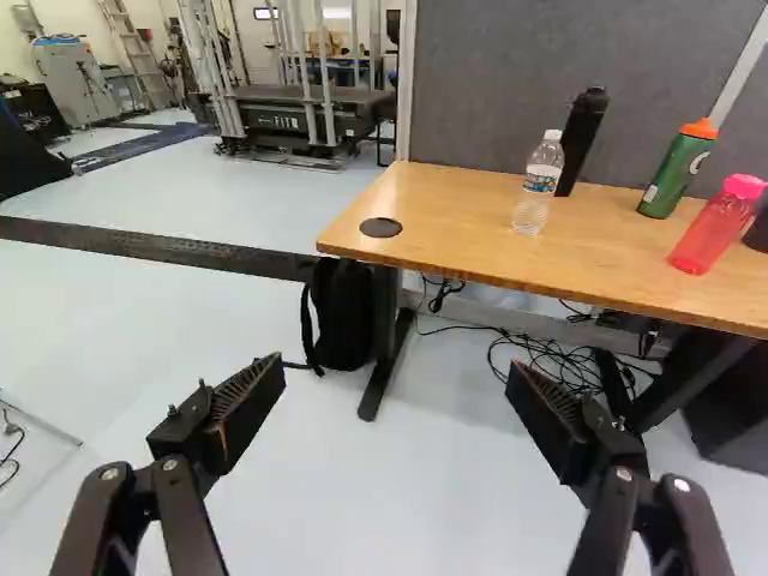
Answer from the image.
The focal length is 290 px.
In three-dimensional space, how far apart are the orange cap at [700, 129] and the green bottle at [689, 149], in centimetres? I get 4.1 centimetres.
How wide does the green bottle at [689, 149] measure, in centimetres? My estimate is 6.9 centimetres.
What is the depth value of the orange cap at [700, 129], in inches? Around 22.7 inches.
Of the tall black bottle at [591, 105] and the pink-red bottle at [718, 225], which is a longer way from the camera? That's the tall black bottle.
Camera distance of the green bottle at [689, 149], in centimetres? Its depth is about 59.9 centimetres.
